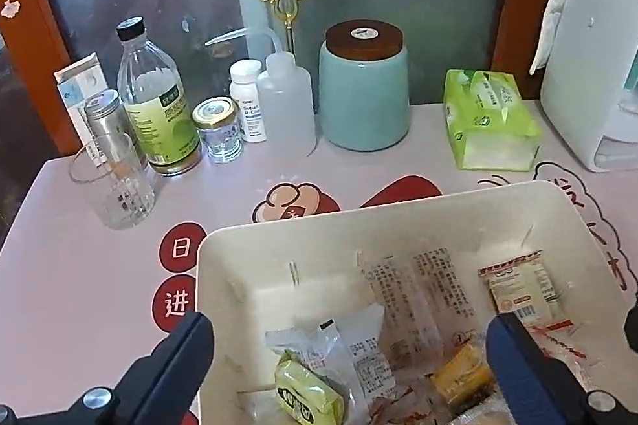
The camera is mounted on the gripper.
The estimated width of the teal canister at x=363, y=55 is 4.0 inches.
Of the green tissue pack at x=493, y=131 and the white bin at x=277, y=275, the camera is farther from the green tissue pack.
